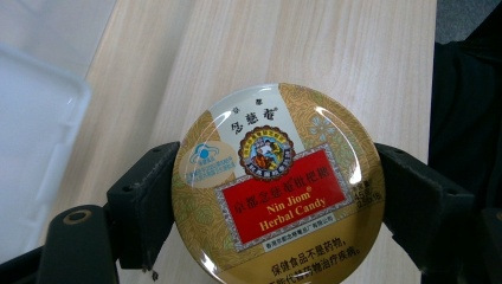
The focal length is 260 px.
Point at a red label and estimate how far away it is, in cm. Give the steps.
Pixel: (269, 204)
Edges: (232, 217), (334, 175)
Apparent size = √((334 - 232)² + (217 - 175)²) = 110 px
Actual size ≈ 3.4 cm
Depth = focal length × actual size / apparent size = 260 × 3.4 / 110 = 8.0 cm
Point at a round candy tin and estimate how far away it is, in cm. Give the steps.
Pixel: (280, 189)
Edges: (173, 183), (383, 183)
Apparent size = 383 - 173 = 210 px
Actual size ≈ 6.6 cm
Depth = focal length × actual size / apparent size = 260 × 6.6 / 210 = 8.2 cm
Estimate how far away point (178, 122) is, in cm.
14.9
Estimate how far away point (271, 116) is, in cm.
8.2
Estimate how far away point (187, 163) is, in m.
0.08
